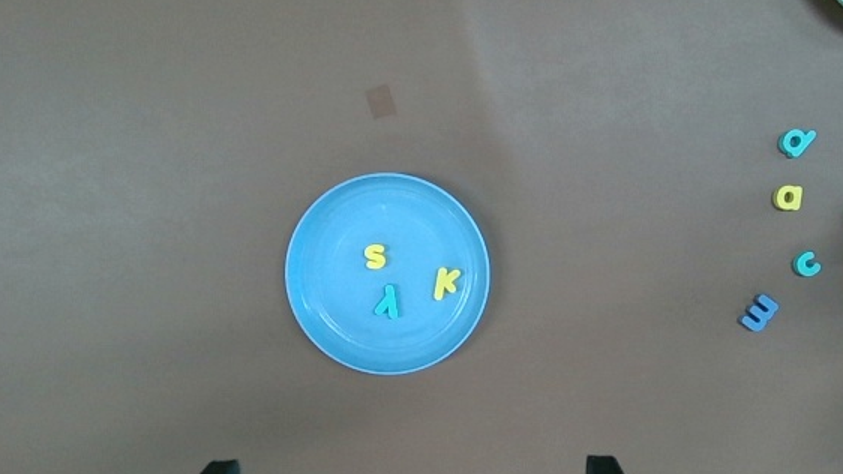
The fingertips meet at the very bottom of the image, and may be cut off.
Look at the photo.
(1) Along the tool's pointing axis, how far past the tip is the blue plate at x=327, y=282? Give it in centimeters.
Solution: ~41.8 cm
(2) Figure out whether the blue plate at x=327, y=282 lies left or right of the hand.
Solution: left
